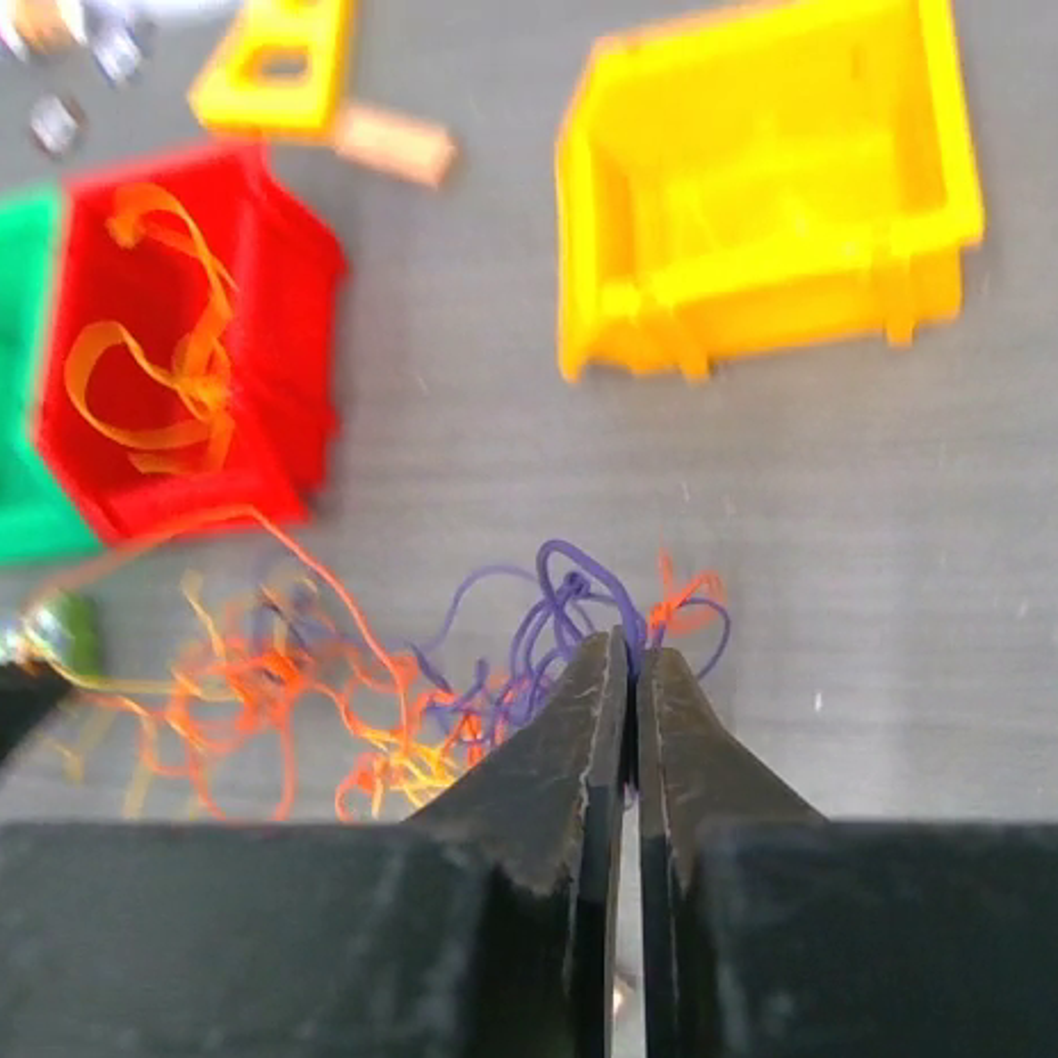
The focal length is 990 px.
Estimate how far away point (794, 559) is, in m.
0.41
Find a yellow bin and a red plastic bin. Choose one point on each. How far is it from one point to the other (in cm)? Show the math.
Yellow bin: pixel (769, 183), depth: about 45.6 cm
Red plastic bin: pixel (137, 279), depth: about 52.0 cm
Offset in the image plane: about 32.9 cm
Depth offset = 52.0 - 45.6 = 6.4 cm
Total distance = sqrt(offset in the image plane^2 + depth offset^2) = sqrt(32.9^2 + 6.4^2) = 33.5 cm
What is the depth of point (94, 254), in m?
0.50
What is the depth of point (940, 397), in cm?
40.9
